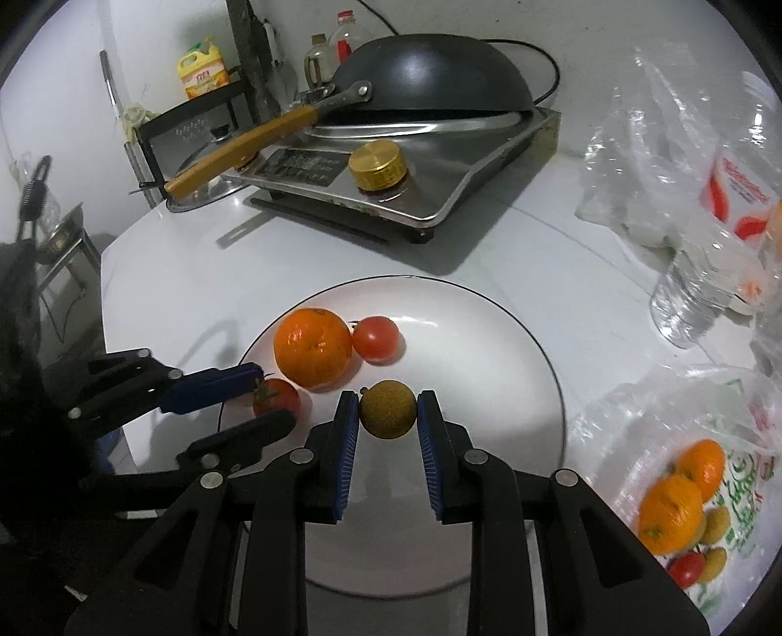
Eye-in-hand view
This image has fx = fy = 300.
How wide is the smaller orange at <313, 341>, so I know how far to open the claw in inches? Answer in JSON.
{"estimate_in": 1.7}
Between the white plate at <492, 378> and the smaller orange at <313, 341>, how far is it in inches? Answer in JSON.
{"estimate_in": 4.0}
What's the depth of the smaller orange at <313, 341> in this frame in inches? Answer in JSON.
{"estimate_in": 6.0}
